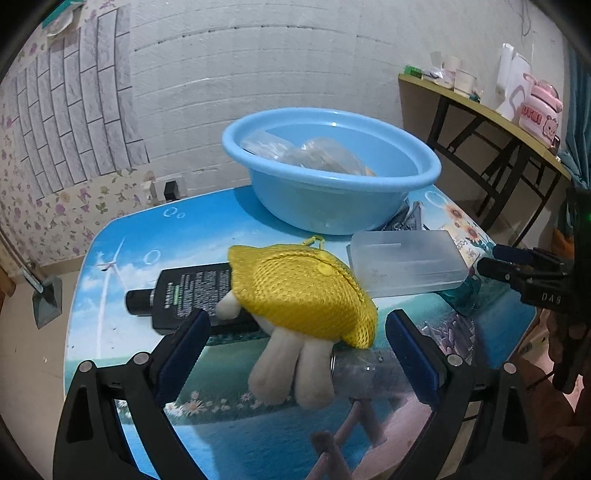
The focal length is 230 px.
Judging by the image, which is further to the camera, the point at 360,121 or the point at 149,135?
the point at 149,135

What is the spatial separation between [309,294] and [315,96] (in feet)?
2.366

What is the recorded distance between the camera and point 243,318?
15.6 cm

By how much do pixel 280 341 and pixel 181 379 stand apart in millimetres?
57

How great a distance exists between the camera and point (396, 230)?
0.692 feet

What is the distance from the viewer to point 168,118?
0.537 m

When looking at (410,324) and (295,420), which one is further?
(295,420)

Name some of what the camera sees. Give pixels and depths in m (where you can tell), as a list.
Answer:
- black bottle [184,291]: 0.165 m
- blue basin [332,176]: 0.153 m
- clear plastic box [406,263]
- side table [480,106]
- plush toy [300,288]: 0.124 m
- clear water bottle [370,372]

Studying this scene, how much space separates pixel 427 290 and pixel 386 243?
0.063m

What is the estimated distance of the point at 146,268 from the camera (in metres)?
0.207

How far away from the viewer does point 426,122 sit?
764mm

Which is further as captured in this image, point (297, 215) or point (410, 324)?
point (297, 215)

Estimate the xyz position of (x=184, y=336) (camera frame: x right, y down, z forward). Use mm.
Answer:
(-46, 37, 79)

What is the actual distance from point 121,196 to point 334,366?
0.914m

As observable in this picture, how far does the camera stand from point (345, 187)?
0.154 m

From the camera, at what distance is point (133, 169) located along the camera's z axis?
0.609m

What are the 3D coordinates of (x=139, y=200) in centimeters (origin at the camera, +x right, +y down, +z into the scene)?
(-59.9, -17.7, 70.2)

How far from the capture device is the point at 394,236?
20.6 centimetres
